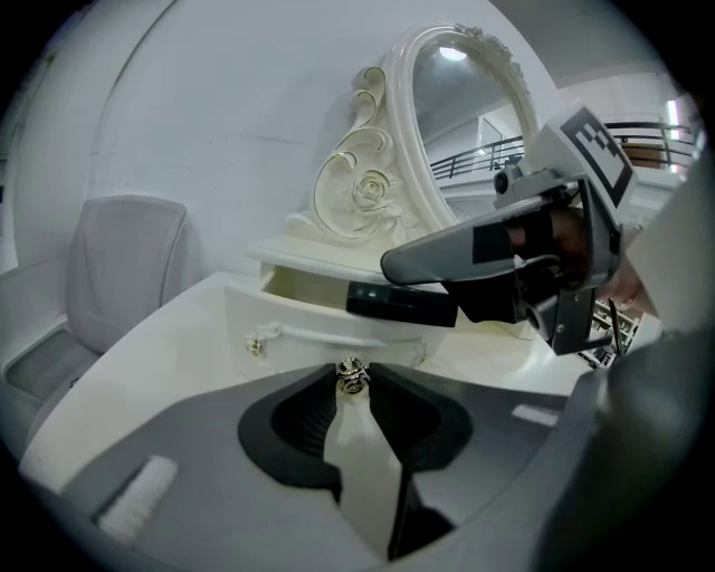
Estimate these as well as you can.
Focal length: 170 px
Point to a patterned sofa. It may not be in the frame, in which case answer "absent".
absent
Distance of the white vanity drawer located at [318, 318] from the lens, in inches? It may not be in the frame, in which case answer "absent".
3.9
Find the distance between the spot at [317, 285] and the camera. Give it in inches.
5.9
